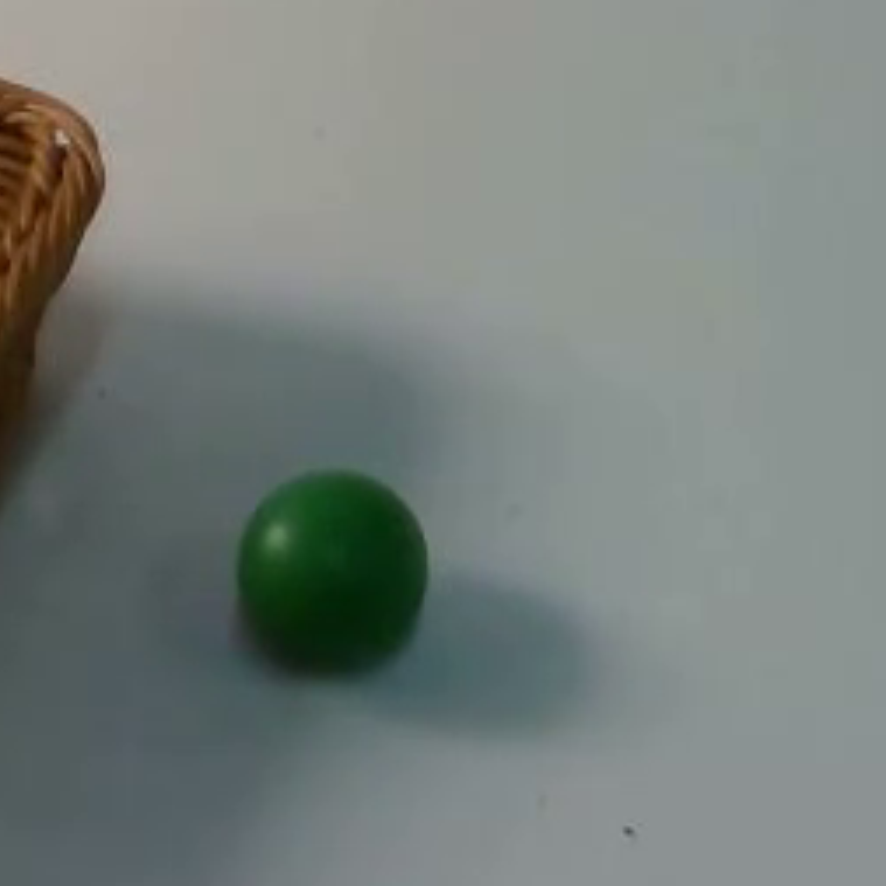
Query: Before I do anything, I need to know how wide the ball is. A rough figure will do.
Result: 43 millimeters.
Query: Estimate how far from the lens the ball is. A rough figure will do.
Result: 471 millimeters.
